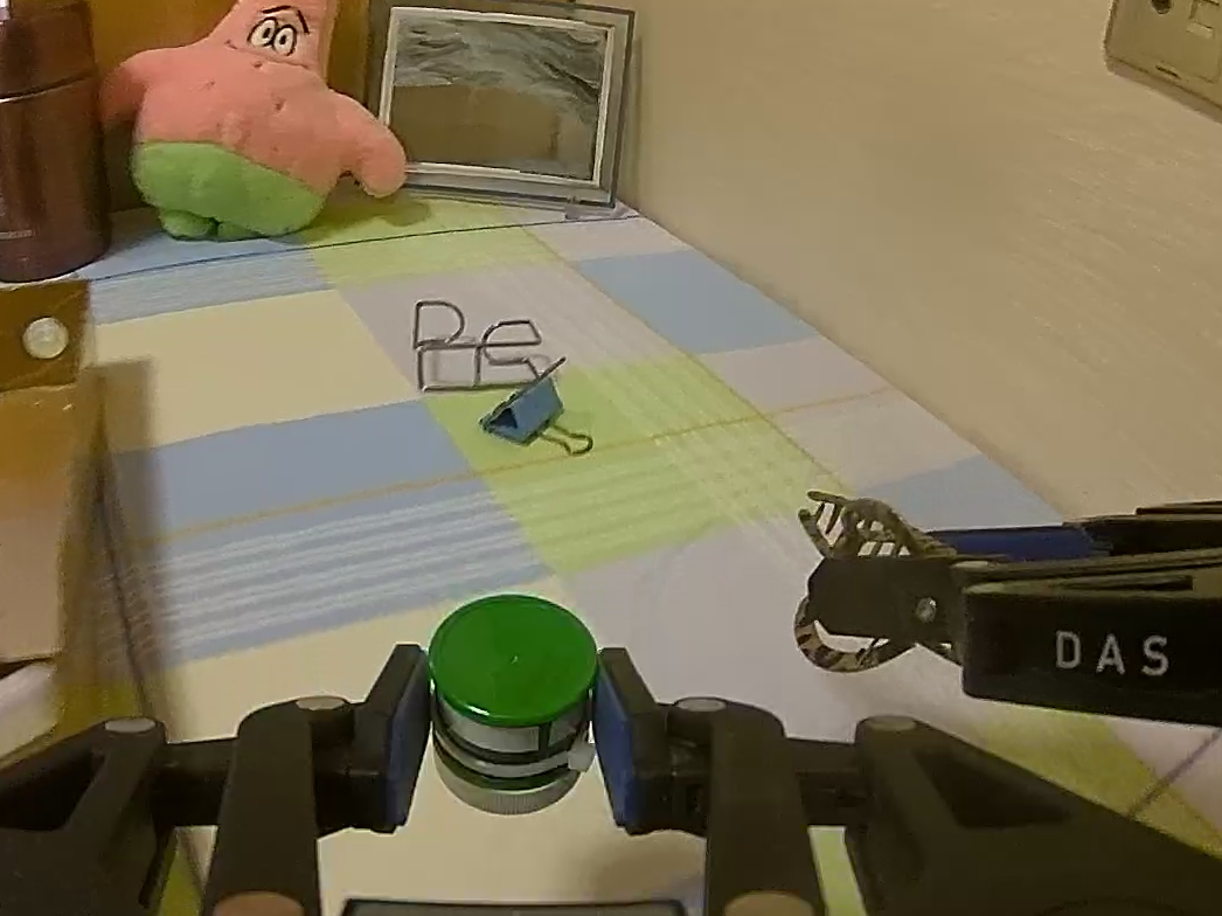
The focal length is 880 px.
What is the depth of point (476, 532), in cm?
38.5
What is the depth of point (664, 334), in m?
0.558
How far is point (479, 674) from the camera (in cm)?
14.2
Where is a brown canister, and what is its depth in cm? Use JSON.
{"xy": [22, 62], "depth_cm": 47.8}
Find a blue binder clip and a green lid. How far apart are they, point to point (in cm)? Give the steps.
Blue binder clip: at (528, 415), depth ~ 44.6 cm
Green lid: at (515, 663), depth ~ 14.4 cm
Offset in the image plane ~ 5.5 cm
Depth offset = 44.6 - 14.4 = 30.2 cm
Straight-line distance = sqrt(offset in the image plane**2 + depth offset**2) = sqrt(5.5**2 + 30.2**2) = 30.7 cm
